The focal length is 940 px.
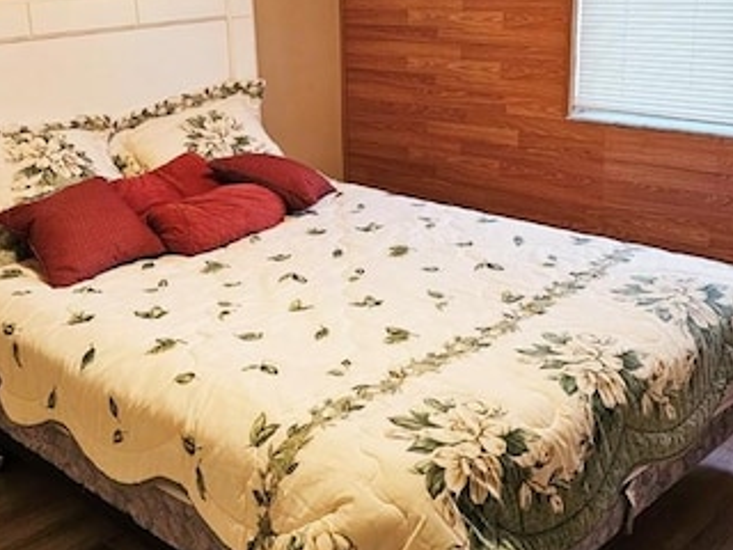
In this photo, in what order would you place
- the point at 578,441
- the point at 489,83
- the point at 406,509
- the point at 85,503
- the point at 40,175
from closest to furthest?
the point at 406,509 < the point at 578,441 < the point at 85,503 < the point at 40,175 < the point at 489,83

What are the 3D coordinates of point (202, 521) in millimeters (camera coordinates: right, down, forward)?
(-342, 508, 1976)

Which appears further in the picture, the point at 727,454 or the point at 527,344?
the point at 727,454

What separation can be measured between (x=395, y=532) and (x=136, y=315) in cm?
100

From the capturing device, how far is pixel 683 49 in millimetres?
3360

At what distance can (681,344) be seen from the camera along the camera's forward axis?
7.42ft

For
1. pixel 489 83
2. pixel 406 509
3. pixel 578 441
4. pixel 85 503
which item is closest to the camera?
pixel 406 509

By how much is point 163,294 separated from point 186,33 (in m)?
1.40

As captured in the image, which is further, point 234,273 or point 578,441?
point 234,273

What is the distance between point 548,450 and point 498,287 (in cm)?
69

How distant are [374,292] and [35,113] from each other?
141cm

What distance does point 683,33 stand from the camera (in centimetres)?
335

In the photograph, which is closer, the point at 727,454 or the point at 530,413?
the point at 530,413

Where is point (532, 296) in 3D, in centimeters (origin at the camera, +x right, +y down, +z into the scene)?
(42, 5, 246)

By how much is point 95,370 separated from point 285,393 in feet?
1.71

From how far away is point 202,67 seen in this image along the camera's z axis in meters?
3.60

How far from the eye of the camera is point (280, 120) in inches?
162

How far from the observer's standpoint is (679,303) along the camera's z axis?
7.83 ft

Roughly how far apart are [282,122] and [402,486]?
2680 millimetres

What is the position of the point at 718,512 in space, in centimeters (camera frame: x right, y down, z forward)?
(92, 62, 261)

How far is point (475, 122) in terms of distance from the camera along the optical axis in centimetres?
389

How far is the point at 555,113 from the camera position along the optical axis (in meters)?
3.64

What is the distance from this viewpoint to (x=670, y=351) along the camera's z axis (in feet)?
7.31
